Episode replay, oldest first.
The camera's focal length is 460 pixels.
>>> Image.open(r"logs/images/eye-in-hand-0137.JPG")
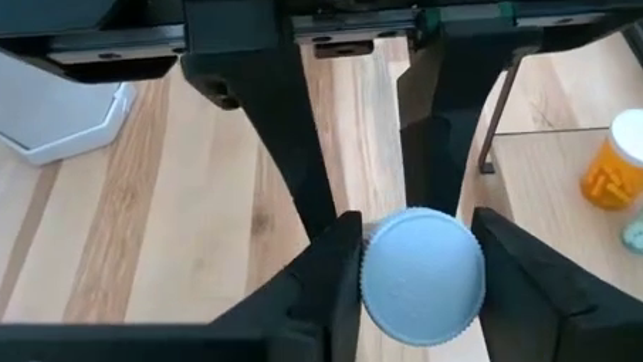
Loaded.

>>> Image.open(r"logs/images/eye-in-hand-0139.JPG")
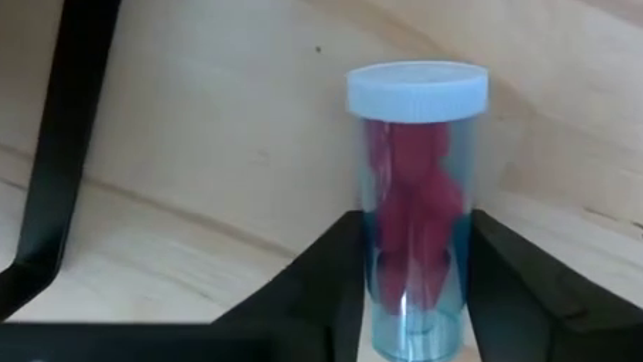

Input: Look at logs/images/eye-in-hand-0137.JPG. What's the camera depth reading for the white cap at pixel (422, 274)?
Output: 9.0cm.
